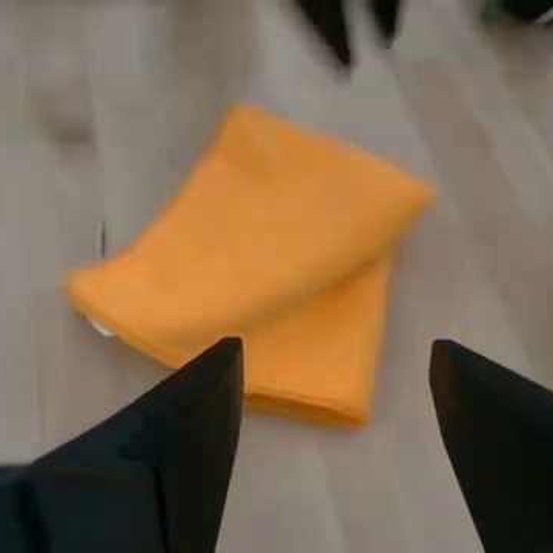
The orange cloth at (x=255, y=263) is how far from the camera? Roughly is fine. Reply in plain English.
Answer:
Maybe 29 cm.
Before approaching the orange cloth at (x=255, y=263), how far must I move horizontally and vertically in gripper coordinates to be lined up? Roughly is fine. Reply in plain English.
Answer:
Move 4 cm to the left and 4 cm down.
